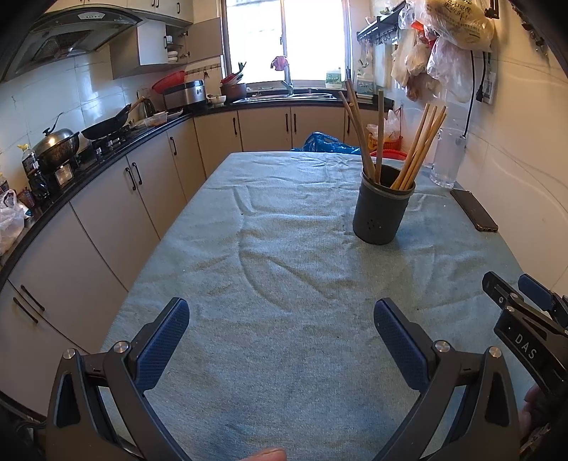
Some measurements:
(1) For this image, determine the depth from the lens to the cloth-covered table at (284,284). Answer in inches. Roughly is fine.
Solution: 11
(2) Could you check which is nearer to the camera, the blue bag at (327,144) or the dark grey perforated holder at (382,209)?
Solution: dark grey perforated holder
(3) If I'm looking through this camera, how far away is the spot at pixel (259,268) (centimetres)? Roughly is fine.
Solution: 29
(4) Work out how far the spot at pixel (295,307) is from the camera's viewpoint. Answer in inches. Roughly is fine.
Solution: 10
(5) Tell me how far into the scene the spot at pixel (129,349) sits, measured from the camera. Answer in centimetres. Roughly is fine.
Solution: 6
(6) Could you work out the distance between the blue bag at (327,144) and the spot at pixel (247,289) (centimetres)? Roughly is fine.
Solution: 83
